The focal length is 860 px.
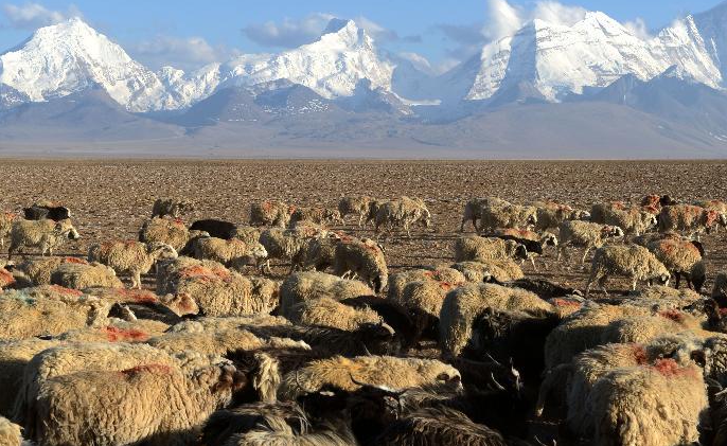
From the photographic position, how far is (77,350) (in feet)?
23.0

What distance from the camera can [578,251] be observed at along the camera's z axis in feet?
68.8

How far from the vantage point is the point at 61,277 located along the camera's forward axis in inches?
497

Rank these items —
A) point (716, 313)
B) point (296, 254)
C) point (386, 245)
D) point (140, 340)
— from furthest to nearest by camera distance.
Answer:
point (386, 245) → point (296, 254) → point (716, 313) → point (140, 340)

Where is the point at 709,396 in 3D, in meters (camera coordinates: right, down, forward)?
(2.82, 1.42, 7.04)

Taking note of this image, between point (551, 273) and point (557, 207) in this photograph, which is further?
point (557, 207)

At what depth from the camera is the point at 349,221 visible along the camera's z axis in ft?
90.8

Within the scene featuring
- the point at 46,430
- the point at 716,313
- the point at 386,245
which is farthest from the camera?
the point at 386,245

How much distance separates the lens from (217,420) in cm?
608

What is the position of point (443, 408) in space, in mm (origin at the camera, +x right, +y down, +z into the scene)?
(577, 1339, 6228)

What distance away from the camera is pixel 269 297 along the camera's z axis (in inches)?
485

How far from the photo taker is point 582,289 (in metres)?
15.9

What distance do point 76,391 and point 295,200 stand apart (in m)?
29.0

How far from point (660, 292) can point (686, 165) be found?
213 feet

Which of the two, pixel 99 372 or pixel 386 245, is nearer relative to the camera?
pixel 99 372

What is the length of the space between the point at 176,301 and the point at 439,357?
373 cm

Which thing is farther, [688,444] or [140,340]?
[140,340]

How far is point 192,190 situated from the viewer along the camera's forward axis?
135 ft

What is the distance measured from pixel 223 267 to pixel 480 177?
41.2m

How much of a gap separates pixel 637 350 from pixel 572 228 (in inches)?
496

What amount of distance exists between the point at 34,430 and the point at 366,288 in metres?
6.46

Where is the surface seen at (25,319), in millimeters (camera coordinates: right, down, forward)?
(-3523, 1007, 8984)

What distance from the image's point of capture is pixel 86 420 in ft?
20.2
